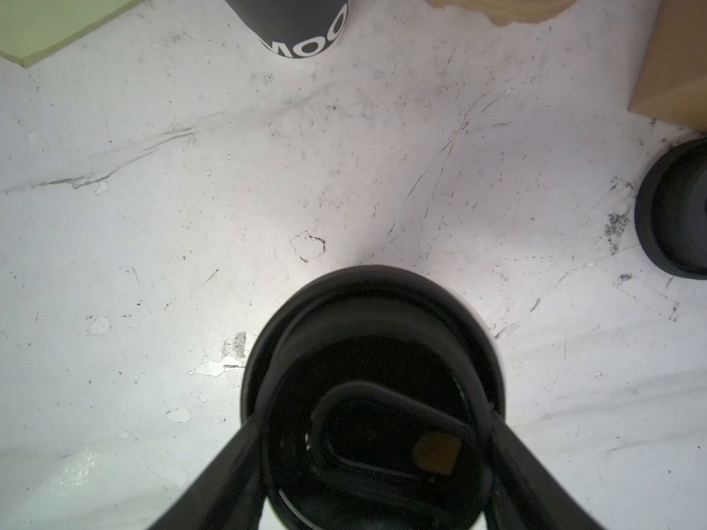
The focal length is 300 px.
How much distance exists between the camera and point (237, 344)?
22.5 cm

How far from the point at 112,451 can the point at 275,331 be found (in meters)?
0.242

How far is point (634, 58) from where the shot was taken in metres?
0.183

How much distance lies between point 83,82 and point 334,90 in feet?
0.559

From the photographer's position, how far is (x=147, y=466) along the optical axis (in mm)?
242

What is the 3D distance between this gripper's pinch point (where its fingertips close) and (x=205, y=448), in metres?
0.201

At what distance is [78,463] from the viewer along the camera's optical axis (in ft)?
0.807

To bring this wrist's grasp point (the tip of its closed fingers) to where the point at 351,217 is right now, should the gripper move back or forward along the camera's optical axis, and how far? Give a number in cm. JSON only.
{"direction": "forward", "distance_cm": 11.3}

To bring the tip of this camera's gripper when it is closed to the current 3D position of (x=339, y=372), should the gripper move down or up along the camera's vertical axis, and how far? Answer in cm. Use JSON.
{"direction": "up", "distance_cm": 2.0}

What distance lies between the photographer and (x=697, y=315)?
20.0 centimetres

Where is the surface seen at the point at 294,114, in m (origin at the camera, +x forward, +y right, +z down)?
(0.203, -0.039, -0.096)

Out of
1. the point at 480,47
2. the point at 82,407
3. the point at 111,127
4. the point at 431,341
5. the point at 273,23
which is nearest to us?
the point at 431,341

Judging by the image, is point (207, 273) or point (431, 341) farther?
point (207, 273)

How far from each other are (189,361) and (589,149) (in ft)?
1.039

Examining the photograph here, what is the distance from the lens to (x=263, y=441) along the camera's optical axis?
85mm

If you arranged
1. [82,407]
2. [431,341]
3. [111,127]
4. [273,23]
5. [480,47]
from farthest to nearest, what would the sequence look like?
[82,407] → [111,127] → [480,47] → [273,23] → [431,341]

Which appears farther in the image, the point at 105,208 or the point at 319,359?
the point at 105,208

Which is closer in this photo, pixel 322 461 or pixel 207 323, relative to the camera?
pixel 322 461

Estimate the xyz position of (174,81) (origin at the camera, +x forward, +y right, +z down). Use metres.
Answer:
(0.206, -0.120, -0.117)

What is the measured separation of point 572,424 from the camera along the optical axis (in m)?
0.216

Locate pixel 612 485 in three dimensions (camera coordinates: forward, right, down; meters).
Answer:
(0.219, 0.198, 0.157)

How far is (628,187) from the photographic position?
0.633 feet

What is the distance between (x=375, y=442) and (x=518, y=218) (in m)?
0.176

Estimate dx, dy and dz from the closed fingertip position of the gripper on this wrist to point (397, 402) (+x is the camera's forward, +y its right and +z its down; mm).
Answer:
(-14, 8, -13)

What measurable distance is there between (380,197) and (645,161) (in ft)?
0.598

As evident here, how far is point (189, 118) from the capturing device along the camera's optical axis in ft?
0.682
